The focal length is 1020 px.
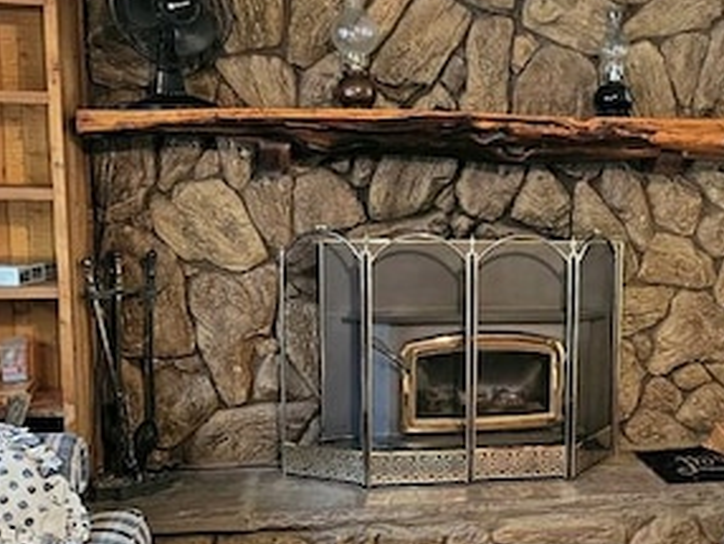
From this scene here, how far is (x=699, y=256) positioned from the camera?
348cm

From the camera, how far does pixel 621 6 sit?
3.42m

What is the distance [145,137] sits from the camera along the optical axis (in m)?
3.39

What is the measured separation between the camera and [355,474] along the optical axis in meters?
3.25

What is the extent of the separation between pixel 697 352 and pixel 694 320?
4.7 inches

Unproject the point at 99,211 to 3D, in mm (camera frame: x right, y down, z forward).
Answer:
(-800, -185, 3393)

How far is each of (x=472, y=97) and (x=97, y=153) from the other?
1.19m

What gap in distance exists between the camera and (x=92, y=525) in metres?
2.52

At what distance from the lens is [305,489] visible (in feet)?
10.6

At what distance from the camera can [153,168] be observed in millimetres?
3398

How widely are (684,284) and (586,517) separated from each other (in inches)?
37.4

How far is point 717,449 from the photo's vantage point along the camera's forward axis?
337 cm

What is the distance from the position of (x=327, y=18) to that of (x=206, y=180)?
0.65m

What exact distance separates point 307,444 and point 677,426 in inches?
51.3

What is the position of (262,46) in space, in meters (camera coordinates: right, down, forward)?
(-0.30, -0.71, 3.39)

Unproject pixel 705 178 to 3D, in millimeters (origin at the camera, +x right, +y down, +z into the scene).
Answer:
(1205, -335, 3468)

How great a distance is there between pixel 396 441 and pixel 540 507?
522mm

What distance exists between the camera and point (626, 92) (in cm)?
331
